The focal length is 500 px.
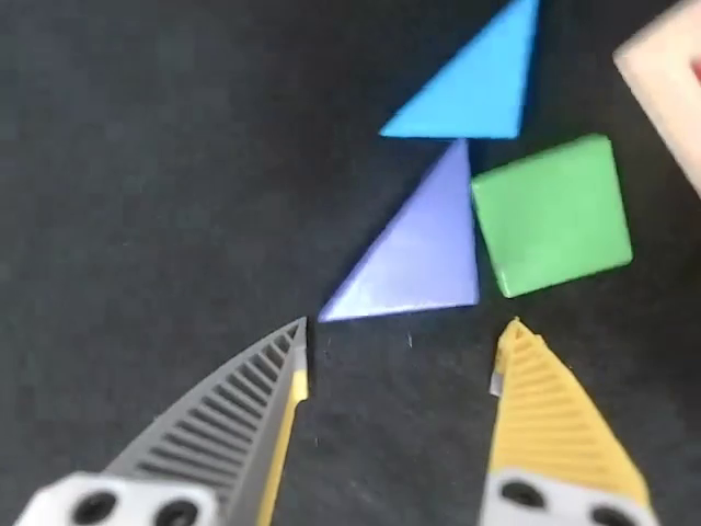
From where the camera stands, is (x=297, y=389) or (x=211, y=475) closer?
(x=211, y=475)

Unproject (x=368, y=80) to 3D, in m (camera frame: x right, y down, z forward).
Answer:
(0.008, -0.046, 0.131)

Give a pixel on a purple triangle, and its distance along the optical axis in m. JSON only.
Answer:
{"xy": [416, 258], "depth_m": 0.141}

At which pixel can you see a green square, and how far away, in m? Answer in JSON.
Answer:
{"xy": [553, 214], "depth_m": 0.129}

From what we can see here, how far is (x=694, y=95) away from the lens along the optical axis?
0.119 metres

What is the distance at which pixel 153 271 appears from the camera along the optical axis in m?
0.158

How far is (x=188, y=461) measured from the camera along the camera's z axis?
8.3cm

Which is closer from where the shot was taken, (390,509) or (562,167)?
(562,167)

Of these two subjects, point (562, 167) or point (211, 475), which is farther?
point (562, 167)

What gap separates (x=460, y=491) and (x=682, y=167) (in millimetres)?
124

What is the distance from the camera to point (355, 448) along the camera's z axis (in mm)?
174

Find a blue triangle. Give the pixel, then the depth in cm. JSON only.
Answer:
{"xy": [477, 88], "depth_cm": 12.2}

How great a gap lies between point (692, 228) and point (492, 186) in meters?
0.057

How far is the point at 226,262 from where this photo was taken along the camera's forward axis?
0.507 ft

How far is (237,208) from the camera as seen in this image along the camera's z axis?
5.82 inches

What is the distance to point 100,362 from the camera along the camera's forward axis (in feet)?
0.566

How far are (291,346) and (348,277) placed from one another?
0.119 feet

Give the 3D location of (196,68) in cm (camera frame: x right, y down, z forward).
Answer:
(-3.8, -5.1, 13.5)

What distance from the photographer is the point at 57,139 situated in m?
0.147

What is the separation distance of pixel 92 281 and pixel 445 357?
0.380 ft
